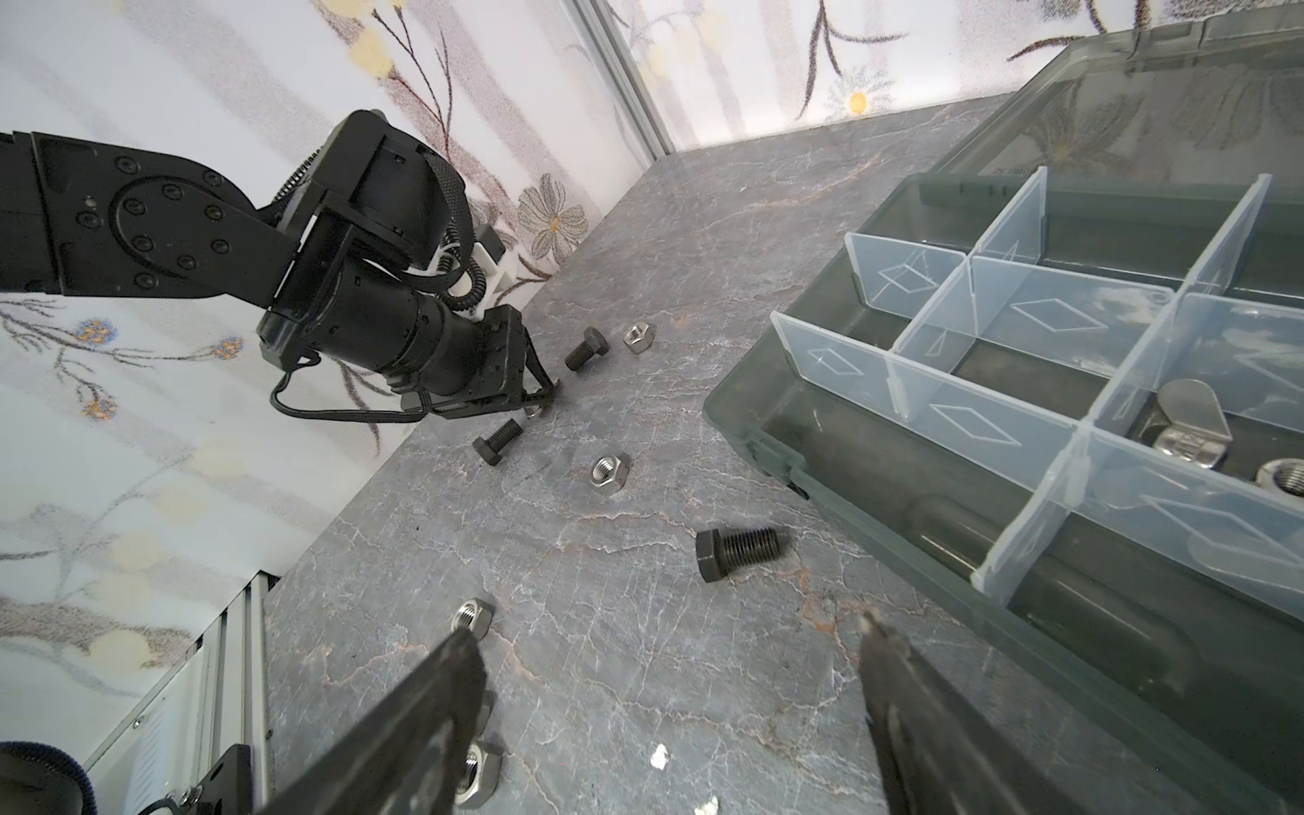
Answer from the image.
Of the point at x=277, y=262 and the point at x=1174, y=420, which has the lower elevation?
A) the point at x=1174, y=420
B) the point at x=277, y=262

A

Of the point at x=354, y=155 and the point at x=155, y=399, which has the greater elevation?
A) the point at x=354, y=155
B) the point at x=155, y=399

A

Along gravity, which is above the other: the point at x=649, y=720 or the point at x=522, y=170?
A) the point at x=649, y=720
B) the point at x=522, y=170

B

